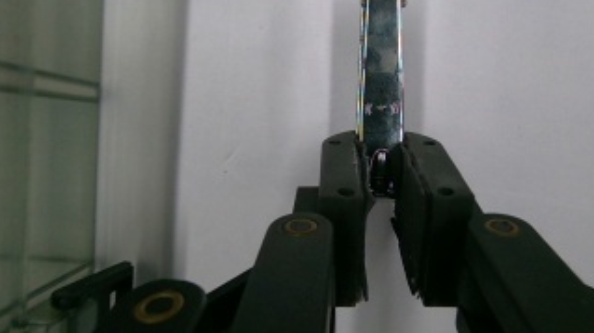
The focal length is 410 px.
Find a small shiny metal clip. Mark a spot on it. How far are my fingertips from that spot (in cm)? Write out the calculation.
Where the fingertips would meet: pixel (390, 176), depth ≈ 11.2 cm
Small shiny metal clip: pixel (378, 97), depth ≈ 9.4 cm
Ahead = object depth − fingertip depth = 9.4 − 11.2 = -1.8 cm
Right of the fingertips ≈ -0.4 cm
Down from the fingertips ≈ -1.9 cm
Total distance = √(ahead² + right² + down²) = √((-1.8)² + (-0.4)² + (-1.9)²) = 2.6 cm
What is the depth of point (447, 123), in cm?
11.9
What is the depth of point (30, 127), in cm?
8.1
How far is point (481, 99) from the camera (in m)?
0.119
